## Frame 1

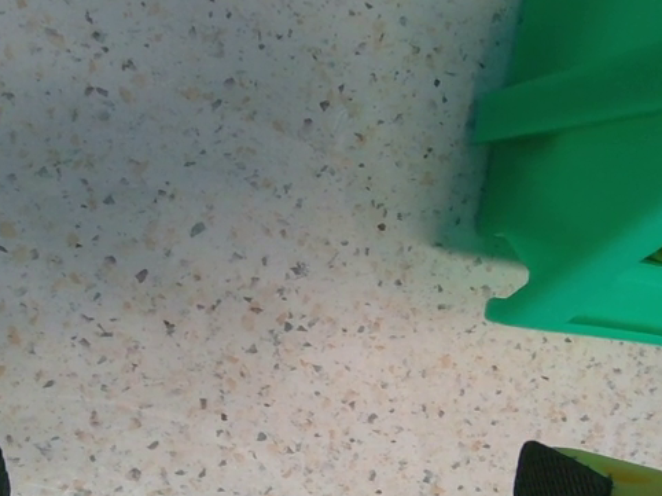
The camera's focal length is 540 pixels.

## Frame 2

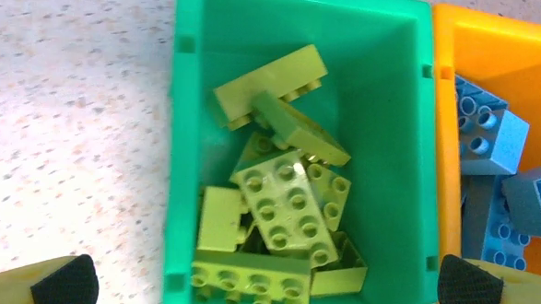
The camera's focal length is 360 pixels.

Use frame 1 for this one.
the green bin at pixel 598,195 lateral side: right
